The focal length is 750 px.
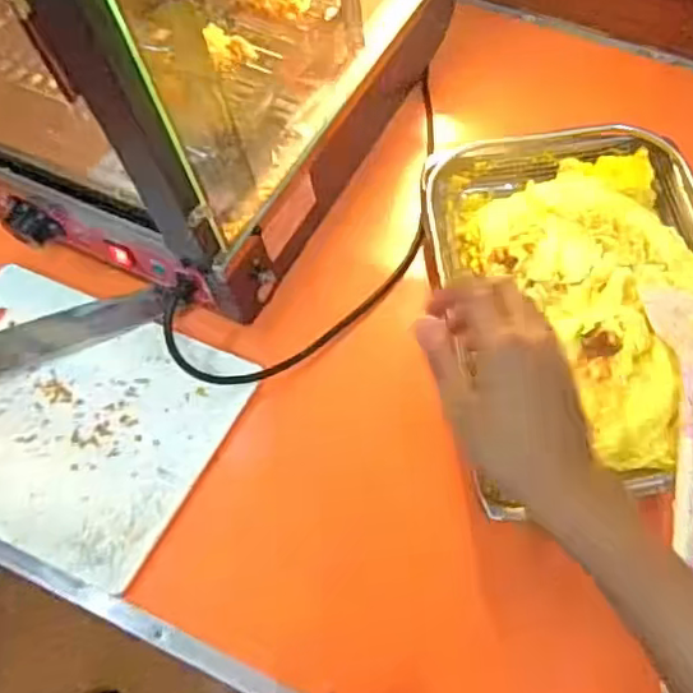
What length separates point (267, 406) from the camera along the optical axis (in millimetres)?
720

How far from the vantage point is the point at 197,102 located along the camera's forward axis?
62.1 cm

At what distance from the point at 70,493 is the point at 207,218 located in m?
0.266

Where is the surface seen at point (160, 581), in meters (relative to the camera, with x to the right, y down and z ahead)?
(-0.139, 0.179, 0.674)

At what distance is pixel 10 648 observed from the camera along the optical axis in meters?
1.638

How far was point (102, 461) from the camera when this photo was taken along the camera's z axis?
2.347 feet

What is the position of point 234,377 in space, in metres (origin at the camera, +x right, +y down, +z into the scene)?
(-0.098, 0.023, 0.737)

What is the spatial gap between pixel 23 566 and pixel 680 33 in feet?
2.943

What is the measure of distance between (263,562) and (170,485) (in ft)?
0.331

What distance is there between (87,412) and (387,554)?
0.293 metres

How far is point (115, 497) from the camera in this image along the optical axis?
27.49 inches

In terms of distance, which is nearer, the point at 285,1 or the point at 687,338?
the point at 687,338

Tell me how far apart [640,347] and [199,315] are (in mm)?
418

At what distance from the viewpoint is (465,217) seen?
76.8cm

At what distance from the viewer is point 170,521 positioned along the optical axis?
68.4 centimetres

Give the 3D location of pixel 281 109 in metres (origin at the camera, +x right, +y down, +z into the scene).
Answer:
(-0.059, -0.220, 0.687)

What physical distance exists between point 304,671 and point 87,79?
0.482 meters

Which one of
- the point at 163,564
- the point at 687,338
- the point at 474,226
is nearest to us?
the point at 687,338

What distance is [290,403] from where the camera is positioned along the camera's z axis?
28.27 inches

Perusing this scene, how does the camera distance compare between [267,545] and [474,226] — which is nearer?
[267,545]

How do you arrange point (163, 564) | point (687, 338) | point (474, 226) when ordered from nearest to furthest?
point (687, 338)
point (163, 564)
point (474, 226)

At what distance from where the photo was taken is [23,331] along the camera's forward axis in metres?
0.784
